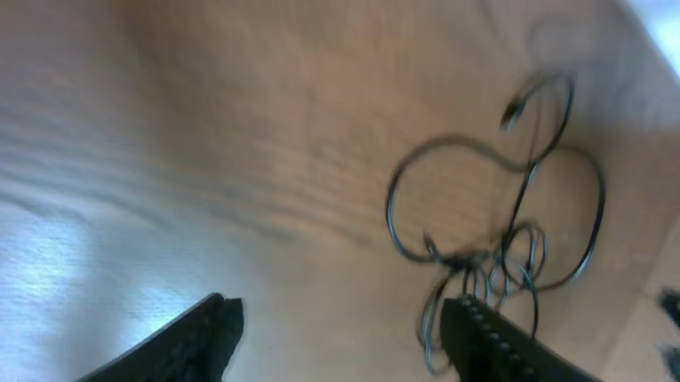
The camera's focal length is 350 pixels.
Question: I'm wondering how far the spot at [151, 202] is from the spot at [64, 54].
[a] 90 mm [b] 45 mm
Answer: a

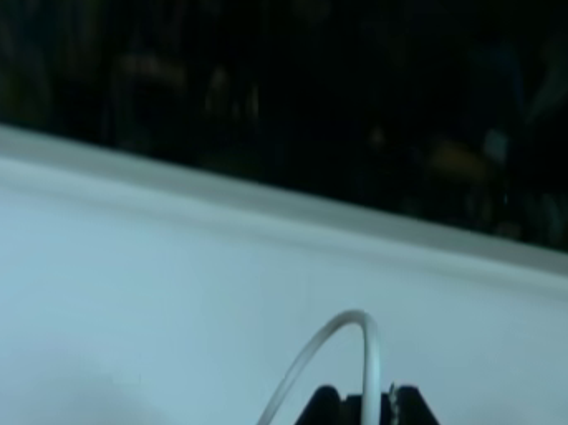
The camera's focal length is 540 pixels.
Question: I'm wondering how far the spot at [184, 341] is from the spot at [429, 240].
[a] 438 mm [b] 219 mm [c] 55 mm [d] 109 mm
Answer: b

